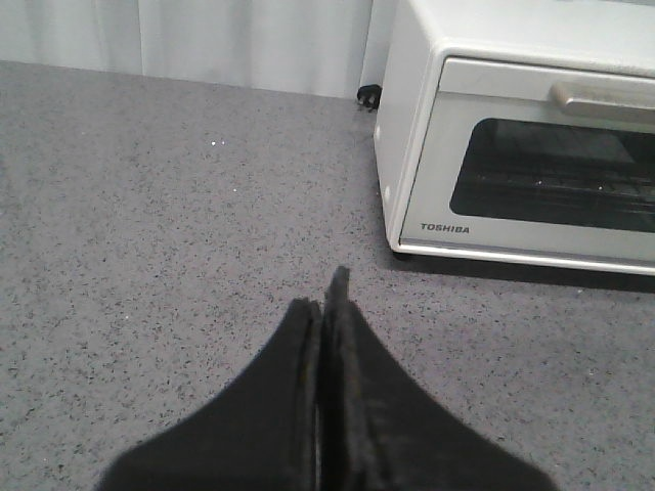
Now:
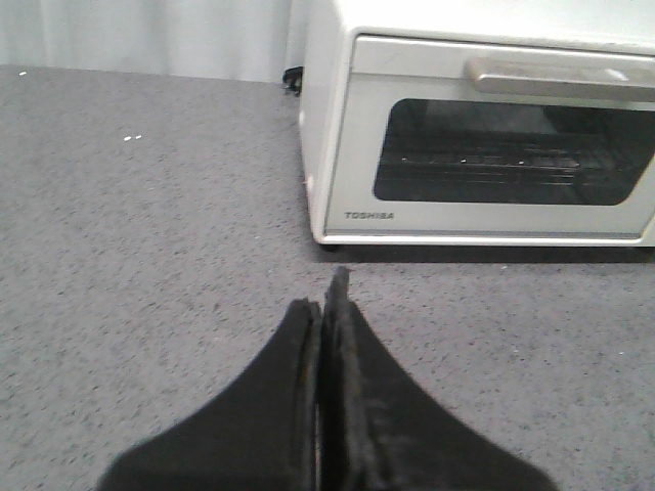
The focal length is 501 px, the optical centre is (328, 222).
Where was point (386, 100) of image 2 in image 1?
[469, 119]
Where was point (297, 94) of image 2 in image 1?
[370, 110]
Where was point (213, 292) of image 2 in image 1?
[291, 287]
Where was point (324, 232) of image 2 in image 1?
[399, 241]
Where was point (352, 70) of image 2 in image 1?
[439, 88]
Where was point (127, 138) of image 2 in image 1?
[213, 143]
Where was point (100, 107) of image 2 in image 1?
[189, 114]
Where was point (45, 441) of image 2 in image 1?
[142, 408]
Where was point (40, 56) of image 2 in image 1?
[137, 64]
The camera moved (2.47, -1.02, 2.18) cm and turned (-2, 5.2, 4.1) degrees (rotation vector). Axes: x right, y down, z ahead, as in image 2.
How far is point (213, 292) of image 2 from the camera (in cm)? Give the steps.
Match in image 1: (291, 287)
Lens distortion: small
Without the rotation = (291, 287) rotated by (2, -5.2, -4.1) degrees = (249, 274)
Disparity in x = 249 - 213 = 36 px
Pixels from centre = 249 - 328 = -79 px
Depth = (focal length · move right - pixels from centre · move ahead) / disparity = (501 · 2.47 - (-79) · 2.18) / 36 = (1237.47 - (-172.22)) / 36 = 1409.69 / 36 = 39.2 cm
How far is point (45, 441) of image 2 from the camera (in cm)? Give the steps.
Match in image 1: (142, 408)
Lens distortion: small
Without the rotation = (142, 408) rotated by (2, -5.2, -4.1) degrees = (105, 410)
Disparity in x = 105 - 45 = 60 px
Pixels from centre = 105 - 328 = -223 px
Depth = (focal length · move right - pixels from centre · move ahead) / disparity = (501 · 2.47 - (-223) · 2.18) / 60 = (1237.47 - (-486.14)) / 60 = 1723.61 / 60 = 28.7 cm
